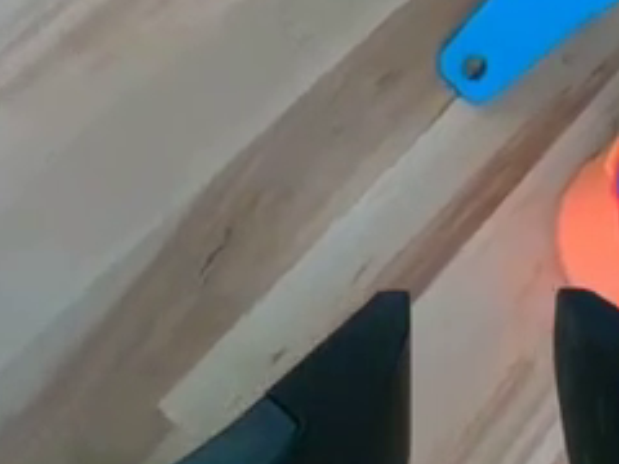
What's the as-the-crow-flies distance from point (488, 429) to point (522, 68) in centimetres?
15

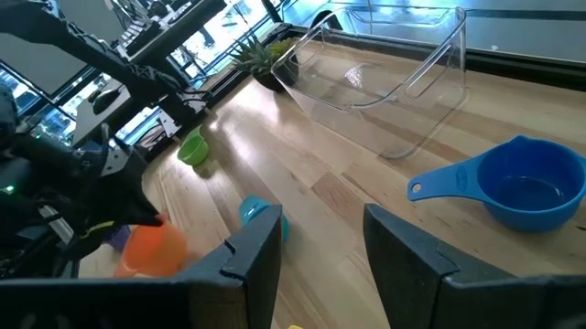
What's the as-the-crow-flies distance from point (562, 297) to point (295, 179) in centimetres?
42

